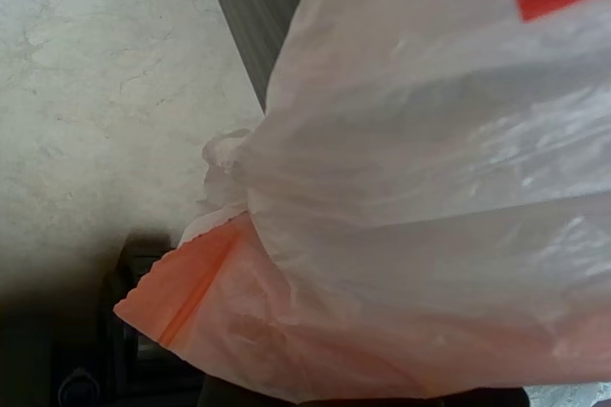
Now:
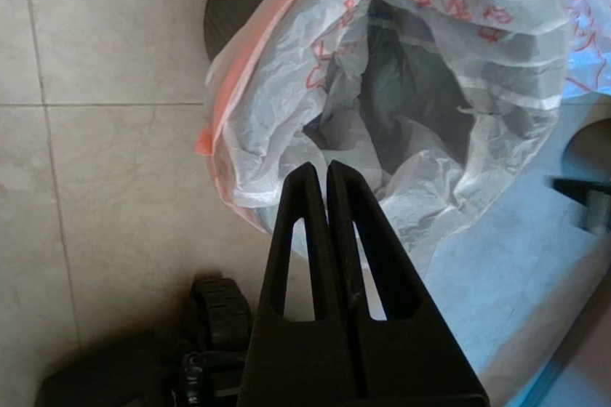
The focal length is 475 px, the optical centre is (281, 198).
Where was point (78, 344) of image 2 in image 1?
out of view
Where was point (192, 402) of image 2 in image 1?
out of view
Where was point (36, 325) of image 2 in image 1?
out of view
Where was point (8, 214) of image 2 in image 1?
out of view
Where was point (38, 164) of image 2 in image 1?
out of view
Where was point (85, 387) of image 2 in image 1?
out of view
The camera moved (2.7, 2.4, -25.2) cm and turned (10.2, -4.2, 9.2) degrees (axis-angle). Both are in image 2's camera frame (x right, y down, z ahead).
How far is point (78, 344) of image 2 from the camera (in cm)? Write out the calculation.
Match in image 1: out of view, so can't triangulate
Estimated depth ≈ 70.9 cm
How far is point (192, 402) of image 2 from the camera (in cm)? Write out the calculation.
Match in image 1: out of view, so can't triangulate
Estimated depth ≈ 50.8 cm
